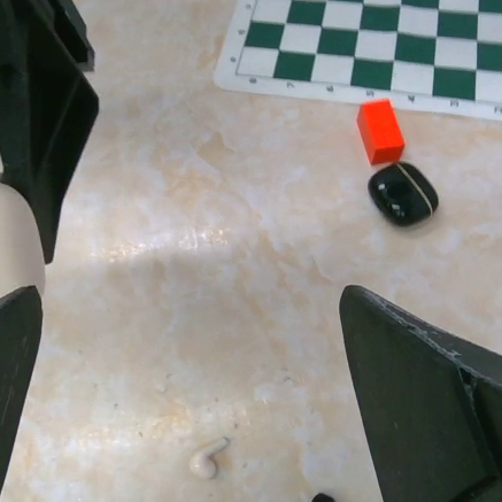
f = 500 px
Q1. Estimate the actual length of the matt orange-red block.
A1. 5 cm

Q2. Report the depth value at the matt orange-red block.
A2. 42 cm

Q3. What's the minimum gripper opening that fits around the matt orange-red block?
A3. 3 cm

